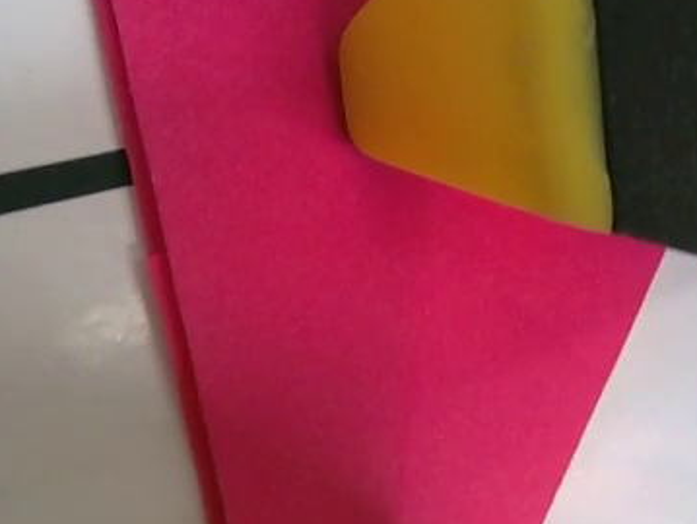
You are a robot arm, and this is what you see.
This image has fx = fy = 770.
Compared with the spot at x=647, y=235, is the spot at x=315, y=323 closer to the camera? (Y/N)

N

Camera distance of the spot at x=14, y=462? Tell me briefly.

From the viewpoint of this photo, the spot at x=14, y=462 is 7.8cm away.

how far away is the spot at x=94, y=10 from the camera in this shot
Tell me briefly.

The range from the camera to the spot at x=94, y=10 is 8.6cm.

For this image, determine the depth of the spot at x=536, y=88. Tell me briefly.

The range from the camera to the spot at x=536, y=88 is 6.9cm.

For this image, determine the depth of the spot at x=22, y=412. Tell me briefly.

In this image, the depth of the spot at x=22, y=412 is roughly 7.9cm.

